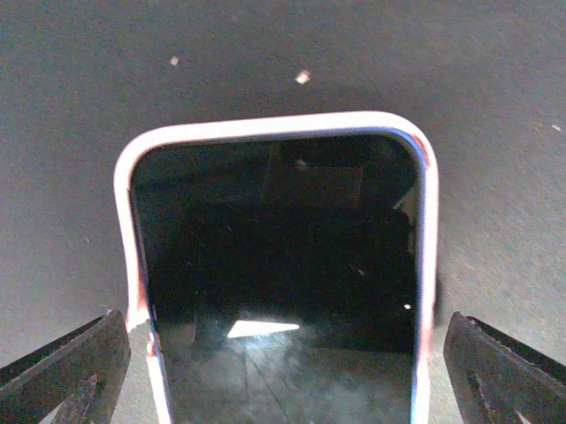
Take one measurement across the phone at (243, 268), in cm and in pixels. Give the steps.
Real size ≈ 8.7 cm
Edges: (127, 268), (434, 268)
Apparent size = 434 - 127 = 307 px
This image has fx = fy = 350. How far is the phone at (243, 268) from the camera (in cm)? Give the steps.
Depth = focal length · real size / apparent size = 350 · 8.7 / 307 = 9.9 cm
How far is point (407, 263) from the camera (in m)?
0.096
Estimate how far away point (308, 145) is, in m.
0.090
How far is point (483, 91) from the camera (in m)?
0.087
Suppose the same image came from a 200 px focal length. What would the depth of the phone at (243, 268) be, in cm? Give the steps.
Depth = focal length · real size / apparent size = 200 · 8.7 / 307 = 5.7 cm
